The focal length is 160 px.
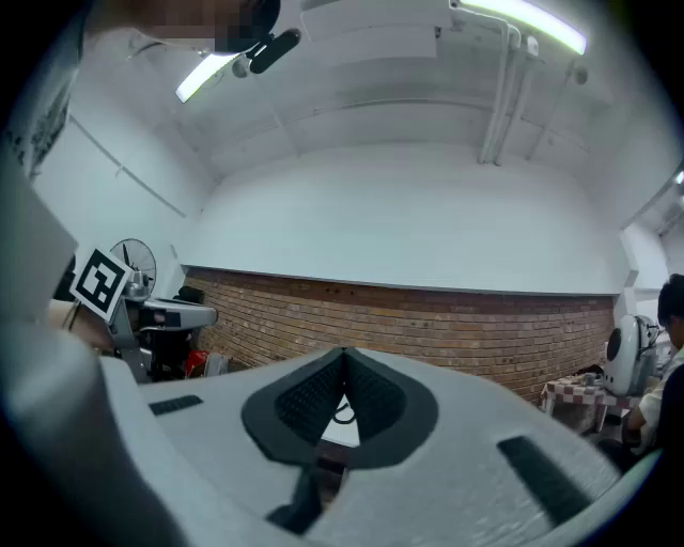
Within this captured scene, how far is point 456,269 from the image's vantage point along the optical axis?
91.9 centimetres

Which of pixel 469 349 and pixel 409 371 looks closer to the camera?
pixel 409 371

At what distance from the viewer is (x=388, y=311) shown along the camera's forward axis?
1.076 m

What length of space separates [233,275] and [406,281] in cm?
173.6

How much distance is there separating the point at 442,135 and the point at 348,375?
7.401 ft

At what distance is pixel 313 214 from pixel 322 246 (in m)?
0.368

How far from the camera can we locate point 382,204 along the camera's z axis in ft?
4.118

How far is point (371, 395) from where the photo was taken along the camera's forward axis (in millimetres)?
75

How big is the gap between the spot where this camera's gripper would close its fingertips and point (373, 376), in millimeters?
39

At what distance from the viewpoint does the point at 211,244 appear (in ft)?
5.639

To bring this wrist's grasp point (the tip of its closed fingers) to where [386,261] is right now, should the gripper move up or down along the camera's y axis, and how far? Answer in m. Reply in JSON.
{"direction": "up", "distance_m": 0.114}

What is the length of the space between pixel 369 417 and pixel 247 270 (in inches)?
61.91

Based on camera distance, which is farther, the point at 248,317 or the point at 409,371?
the point at 248,317

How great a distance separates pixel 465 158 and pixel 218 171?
3.812 meters

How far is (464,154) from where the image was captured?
49.33 inches

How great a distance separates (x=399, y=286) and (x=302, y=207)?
1.128 meters

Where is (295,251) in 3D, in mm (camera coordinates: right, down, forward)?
(-392, -154, 1295)

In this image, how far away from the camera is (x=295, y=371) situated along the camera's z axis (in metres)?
0.074

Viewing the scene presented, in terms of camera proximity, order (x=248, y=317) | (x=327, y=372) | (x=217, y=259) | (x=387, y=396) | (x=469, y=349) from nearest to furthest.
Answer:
(x=387, y=396) → (x=327, y=372) → (x=469, y=349) → (x=248, y=317) → (x=217, y=259)

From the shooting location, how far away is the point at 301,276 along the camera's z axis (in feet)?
3.917

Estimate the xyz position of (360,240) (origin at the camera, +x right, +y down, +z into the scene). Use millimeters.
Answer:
(130, -218, 1178)

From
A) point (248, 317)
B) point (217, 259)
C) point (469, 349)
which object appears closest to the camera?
point (469, 349)

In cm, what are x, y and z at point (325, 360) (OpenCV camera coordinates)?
(-1.1, 5.5, 9.0)

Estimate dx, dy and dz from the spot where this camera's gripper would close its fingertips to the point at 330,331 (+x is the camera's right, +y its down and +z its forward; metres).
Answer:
(-0.082, 0.391, 1.014)

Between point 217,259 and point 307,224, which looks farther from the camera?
point 217,259

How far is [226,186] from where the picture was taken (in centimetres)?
226.7

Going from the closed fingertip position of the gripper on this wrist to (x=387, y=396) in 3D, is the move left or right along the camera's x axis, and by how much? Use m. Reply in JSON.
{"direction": "right", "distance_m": 0.028}
